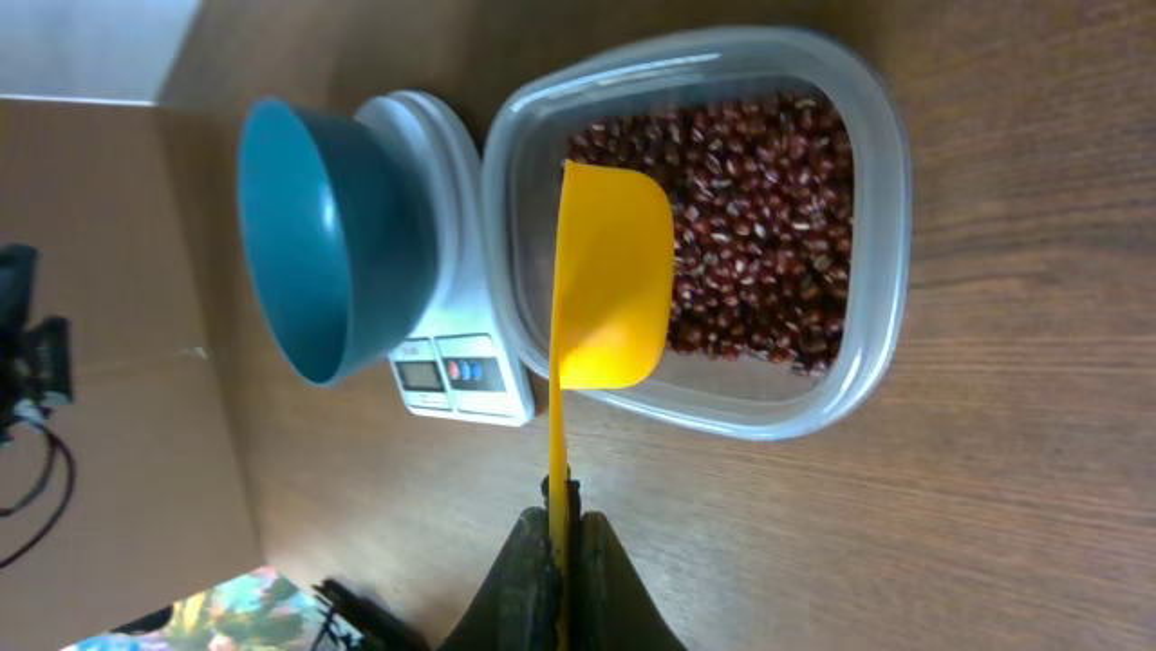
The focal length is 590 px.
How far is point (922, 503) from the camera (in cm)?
21.7
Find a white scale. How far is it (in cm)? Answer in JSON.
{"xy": [459, 373], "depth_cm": 39.7}
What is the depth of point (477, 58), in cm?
35.2
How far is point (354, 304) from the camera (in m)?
0.298
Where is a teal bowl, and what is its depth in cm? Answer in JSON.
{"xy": [327, 313], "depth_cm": 41.9}
